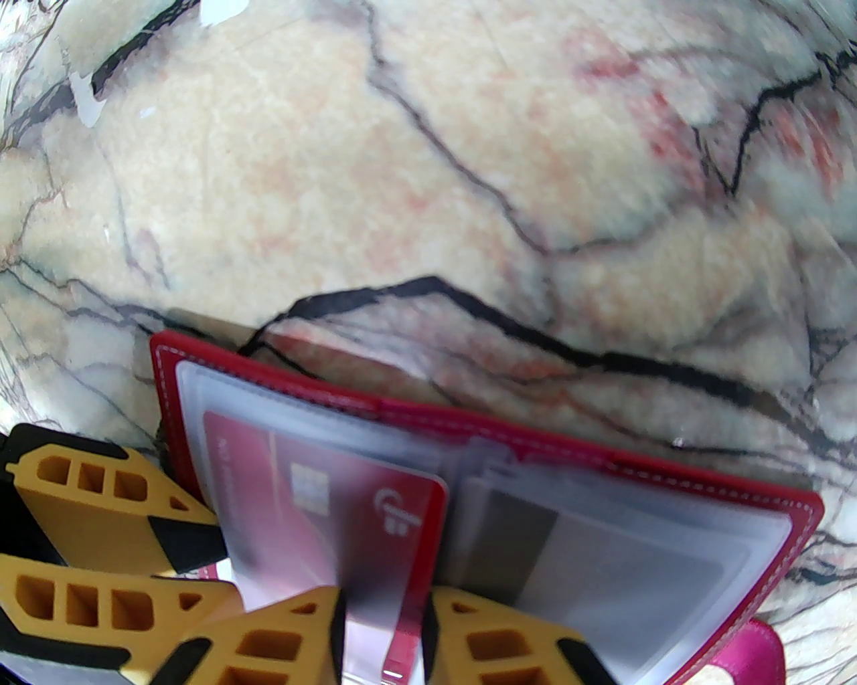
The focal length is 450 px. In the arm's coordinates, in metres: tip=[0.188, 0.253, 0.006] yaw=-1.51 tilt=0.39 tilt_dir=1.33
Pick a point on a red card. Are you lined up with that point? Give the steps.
Red card: pixel (321, 480)
Going straight down, the gripper lands at: (397, 568)
Offset right in the picture ≈ -0.015 m
Offset up in the picture ≈ 0.024 m
Picture right, in the arm's axes = (cos(yaw), sin(yaw)) = (cos(-1.51), sin(-1.51)) = (0.061, -0.998)
Picture up, in the arm's axes = (-sin(yaw), cos(yaw)) = (0.998, 0.061)
Move = offset right * picture right + offset up * picture up = -0.015 * (0.061, -0.998) + 0.024 * (0.998, 0.061) = (0.023, 0.016) m
New position = tip + move = (0.188, 0.253) + (0.023, 0.016) = (0.211, 0.269) m
Length of the move = sqrt(0.023^2 + 0.016^2) = 0.028 m
Lined up (within 0.02 m)? 0.028 >= 0.02, so no
